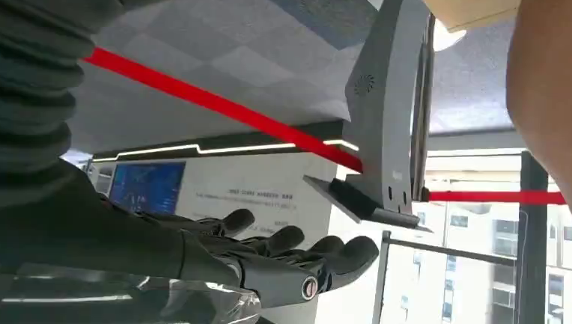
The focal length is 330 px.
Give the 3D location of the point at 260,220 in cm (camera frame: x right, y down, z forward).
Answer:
(-28.6, 66.7, 370.8)

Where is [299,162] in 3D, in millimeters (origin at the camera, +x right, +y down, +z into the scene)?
(145, 0, 3604)

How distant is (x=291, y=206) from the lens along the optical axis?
346.4 centimetres

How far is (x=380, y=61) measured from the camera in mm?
1230

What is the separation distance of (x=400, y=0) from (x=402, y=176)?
2.198ft

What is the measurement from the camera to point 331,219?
3.121 meters

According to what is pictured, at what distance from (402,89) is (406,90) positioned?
0.117 ft

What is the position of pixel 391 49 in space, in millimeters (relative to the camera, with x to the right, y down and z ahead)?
(395, -425, 1209)

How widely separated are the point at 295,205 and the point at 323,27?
2.048m

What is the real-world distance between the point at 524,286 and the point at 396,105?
2238mm

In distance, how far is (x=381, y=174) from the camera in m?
1.123

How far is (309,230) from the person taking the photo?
3.220 meters

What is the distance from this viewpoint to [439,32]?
1.589 metres

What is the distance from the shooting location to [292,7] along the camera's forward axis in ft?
5.511

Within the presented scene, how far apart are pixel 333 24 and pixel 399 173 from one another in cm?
97.5

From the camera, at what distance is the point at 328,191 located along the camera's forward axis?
1.101 metres

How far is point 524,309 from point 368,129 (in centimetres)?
233.4

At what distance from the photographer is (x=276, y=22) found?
6.027ft
